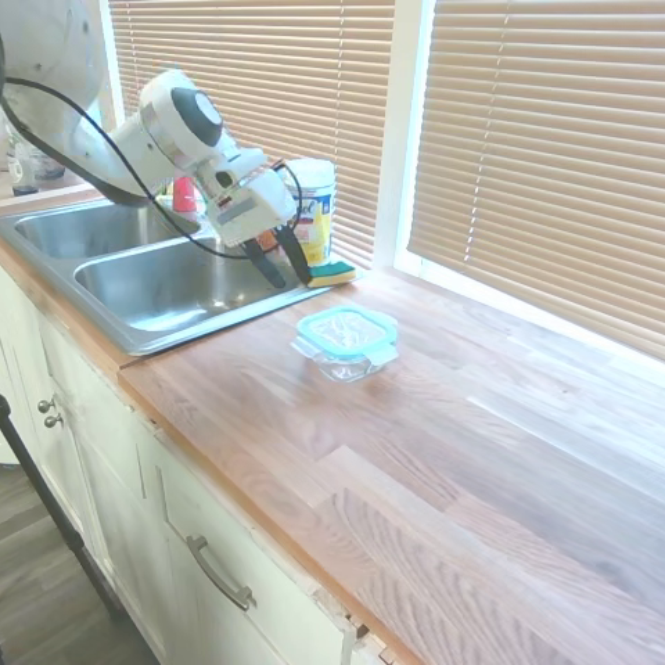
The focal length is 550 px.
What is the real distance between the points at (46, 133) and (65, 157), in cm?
5.6
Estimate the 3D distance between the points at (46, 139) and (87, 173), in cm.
9.0
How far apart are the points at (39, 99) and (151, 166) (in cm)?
20.3
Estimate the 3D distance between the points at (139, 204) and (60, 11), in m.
0.298
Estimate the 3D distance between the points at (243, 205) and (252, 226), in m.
0.033
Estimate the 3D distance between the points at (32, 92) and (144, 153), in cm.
20.4
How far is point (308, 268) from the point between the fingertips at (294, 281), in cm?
5.2
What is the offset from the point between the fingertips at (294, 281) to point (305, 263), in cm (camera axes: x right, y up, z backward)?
1.6, 2.2, 4.9
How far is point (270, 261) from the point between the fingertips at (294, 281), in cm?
5.8
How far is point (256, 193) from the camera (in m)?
0.734
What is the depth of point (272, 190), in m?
0.740
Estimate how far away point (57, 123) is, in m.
0.544
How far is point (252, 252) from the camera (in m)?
0.879
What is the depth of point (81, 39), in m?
0.472
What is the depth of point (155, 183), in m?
0.712
